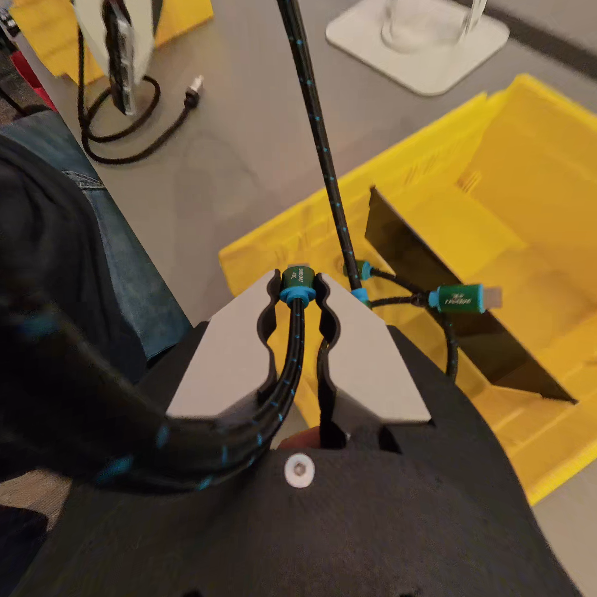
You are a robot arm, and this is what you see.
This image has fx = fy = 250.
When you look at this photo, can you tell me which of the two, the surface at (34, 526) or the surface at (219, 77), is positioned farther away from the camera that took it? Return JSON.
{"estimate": "surface at (219, 77)"}

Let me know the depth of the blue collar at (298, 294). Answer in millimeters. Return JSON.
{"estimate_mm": 123}

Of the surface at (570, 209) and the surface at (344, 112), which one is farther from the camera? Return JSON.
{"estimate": "surface at (344, 112)"}

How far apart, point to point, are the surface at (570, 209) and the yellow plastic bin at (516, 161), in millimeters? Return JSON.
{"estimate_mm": 61}

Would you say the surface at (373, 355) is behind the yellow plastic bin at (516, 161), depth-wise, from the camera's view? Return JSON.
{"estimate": false}

